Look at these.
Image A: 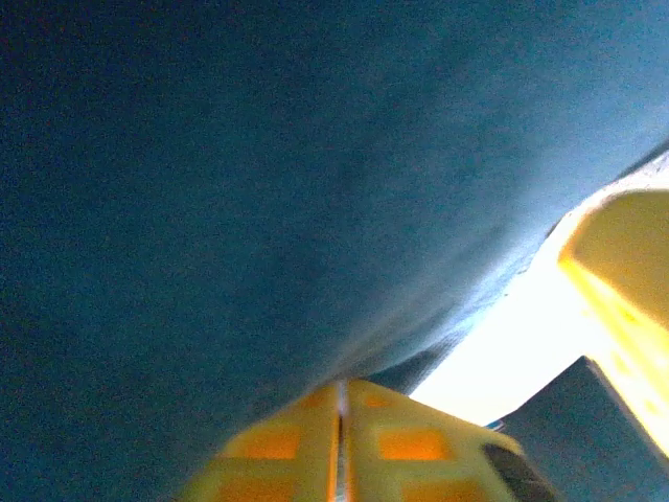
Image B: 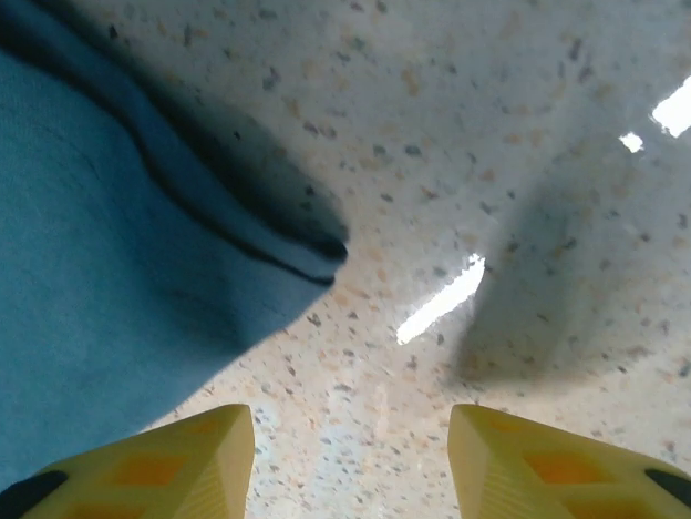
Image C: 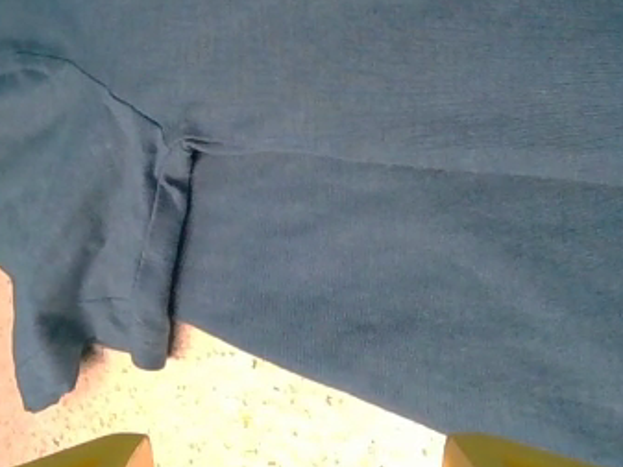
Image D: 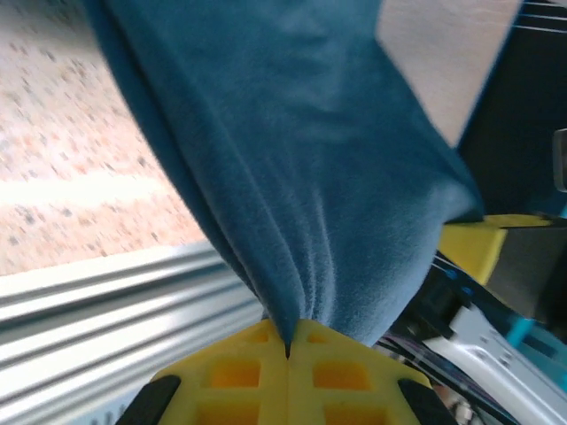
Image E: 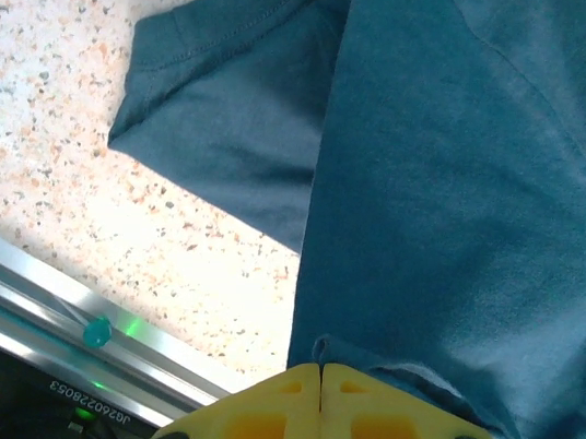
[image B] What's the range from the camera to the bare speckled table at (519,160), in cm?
6.5 cm
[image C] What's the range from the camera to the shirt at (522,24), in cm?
18.4 cm
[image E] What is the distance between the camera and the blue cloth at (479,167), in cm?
18.3 cm
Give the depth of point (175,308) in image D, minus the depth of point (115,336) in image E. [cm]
4.1 cm
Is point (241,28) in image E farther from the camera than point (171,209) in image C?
No
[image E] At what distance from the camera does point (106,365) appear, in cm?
23.8 cm
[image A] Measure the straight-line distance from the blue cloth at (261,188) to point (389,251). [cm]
2.6 cm
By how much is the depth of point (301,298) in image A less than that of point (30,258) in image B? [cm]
3.4 cm
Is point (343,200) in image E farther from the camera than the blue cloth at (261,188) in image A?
Yes
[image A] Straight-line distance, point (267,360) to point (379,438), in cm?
2.4 cm
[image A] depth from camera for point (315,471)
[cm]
5.7 cm
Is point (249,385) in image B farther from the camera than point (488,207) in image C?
No
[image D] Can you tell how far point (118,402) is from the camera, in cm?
27.5 cm
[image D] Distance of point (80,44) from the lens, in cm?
15.3 cm
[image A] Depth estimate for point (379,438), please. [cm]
6.9 cm
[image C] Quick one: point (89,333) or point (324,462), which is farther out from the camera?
Point (89,333)
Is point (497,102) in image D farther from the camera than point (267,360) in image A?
Yes
